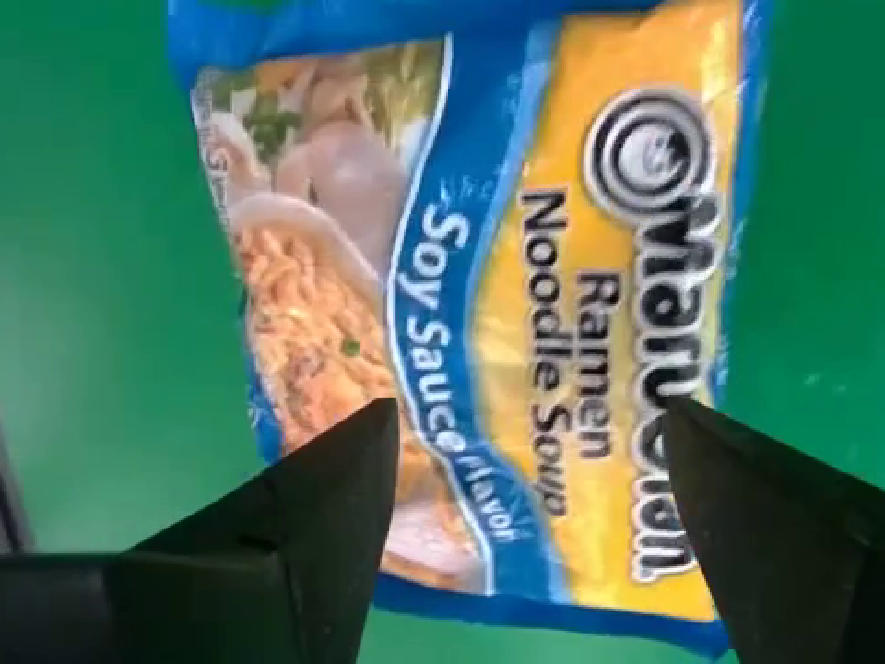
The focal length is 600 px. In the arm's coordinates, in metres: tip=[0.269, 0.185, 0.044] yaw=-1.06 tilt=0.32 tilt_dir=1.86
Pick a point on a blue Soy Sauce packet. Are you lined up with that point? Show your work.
Blue Soy Sauce packet: pixel (493, 297)
Going straight down, the gripper lands at: (562, 399)
Error right in the image ≈ -0.014 m
Error up in the image ≈ 0.020 m
Image right, in the arm's axes = (cos(yaw), sin(yaw)) = (cos(-1.06), sin(-1.06)) = (0.489, -0.872)
Image up, in the arm's axes = (-sin(yaw), cos(yaw)) = (0.872, 0.489)
Move = error right × image right + error up × image up = -0.014 × (0.489, -0.872) + 0.020 × (0.872, 0.489) = (0.011, 0.022) m
Target = tip + move = (0.269, 0.185) + (0.011, 0.022) = (0.280, 0.207) m
Distance to move = √(0.011² + 0.022²) = 0.025 m
Lined up (within 0.02 m)? 0.025 ≥ 0.02, so no
